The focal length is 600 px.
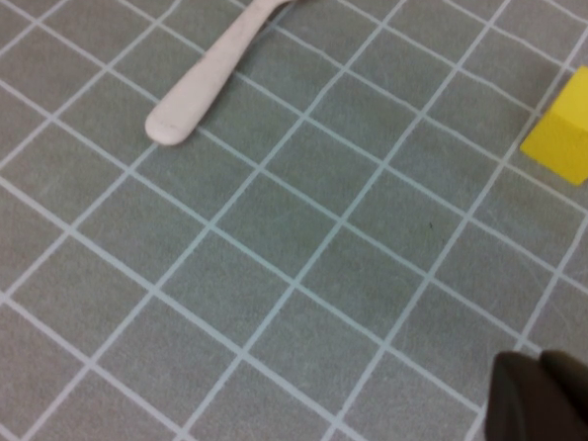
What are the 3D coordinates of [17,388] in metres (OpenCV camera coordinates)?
(-0.113, 0.068, 0.245)

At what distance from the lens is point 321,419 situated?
9.86 inches

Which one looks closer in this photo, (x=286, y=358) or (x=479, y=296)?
(x=286, y=358)

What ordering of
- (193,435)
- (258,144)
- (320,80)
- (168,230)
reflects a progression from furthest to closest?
(320,80), (258,144), (168,230), (193,435)

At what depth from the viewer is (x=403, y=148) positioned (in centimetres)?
31.2

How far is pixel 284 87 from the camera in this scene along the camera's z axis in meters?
0.322

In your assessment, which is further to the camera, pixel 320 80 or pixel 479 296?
pixel 320 80

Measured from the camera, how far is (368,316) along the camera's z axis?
272 mm

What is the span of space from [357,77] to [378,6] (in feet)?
0.177

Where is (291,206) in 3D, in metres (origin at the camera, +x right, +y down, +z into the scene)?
(-0.001, -0.007, 0.292)

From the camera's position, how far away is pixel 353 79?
32.8cm

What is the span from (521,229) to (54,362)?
0.735 ft

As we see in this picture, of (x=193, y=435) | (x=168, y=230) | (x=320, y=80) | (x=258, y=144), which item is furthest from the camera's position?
(x=320, y=80)

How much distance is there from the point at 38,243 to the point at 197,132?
9.2 cm

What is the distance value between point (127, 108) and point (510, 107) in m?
0.204

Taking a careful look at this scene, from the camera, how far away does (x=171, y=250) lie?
276mm

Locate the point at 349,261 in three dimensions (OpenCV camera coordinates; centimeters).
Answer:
(2.6, 1.9, 28.2)

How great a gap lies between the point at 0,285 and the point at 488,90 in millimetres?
265

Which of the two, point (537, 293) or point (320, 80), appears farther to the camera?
point (320, 80)

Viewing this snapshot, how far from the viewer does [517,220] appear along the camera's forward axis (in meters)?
0.300

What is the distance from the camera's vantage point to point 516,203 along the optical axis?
0.999 ft

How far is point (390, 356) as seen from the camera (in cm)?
26.5

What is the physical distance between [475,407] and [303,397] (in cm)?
7.5
